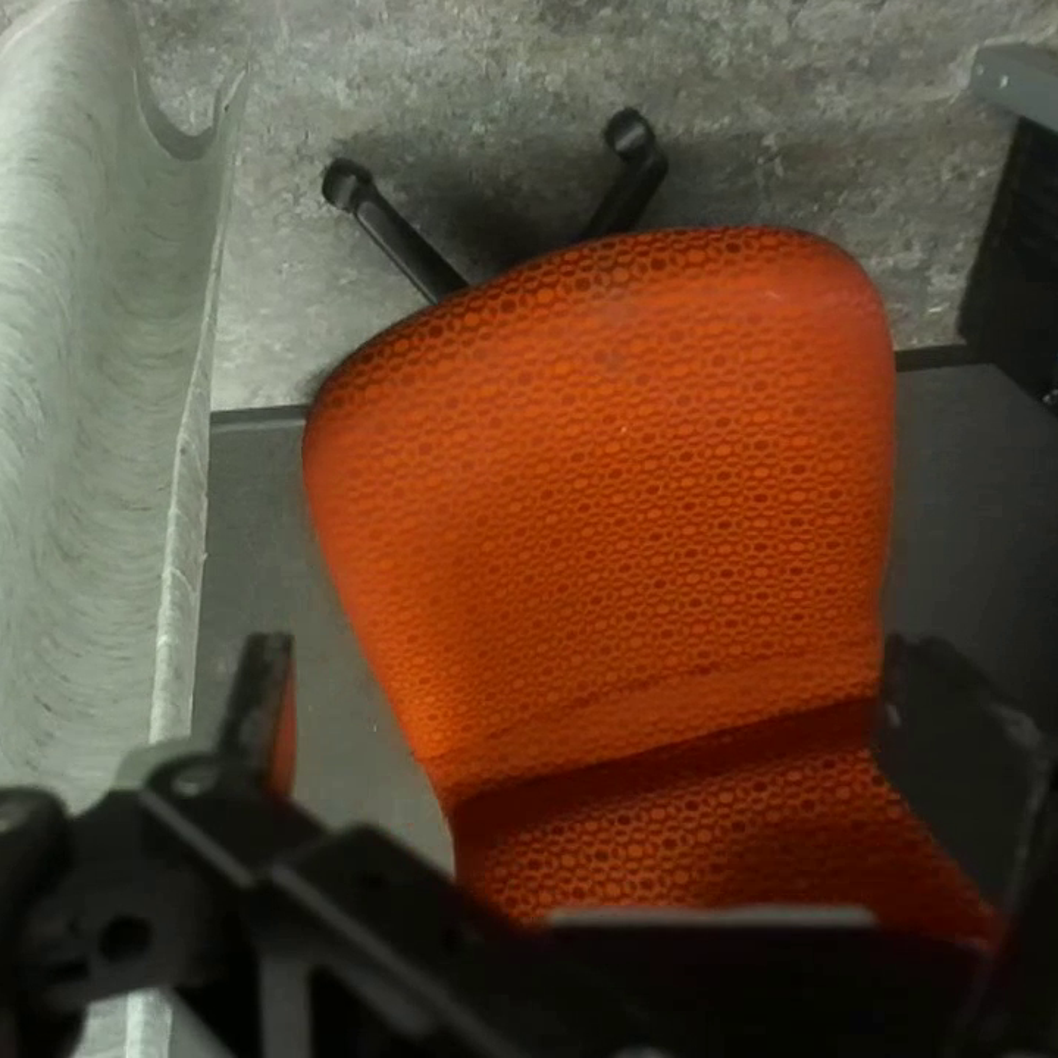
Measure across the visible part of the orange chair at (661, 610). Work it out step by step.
Physical span ≈ 49.0 cm
Opposite edges: (366, 660), (883, 573)
Apparent span = √((883 − 366)² + (660 − 573)²) = 524 px
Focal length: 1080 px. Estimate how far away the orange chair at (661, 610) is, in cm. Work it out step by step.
Depth = focal length × physical span / apparent span = 1080 × 49.0 / 524 = 101.0 cm
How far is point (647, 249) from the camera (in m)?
0.86
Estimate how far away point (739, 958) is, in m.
0.09
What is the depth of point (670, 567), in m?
0.97
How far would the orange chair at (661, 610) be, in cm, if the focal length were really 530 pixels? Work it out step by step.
Depth = focal length × physical span / apparent span = 530 × 49.0 / 524 = 49.6 cm
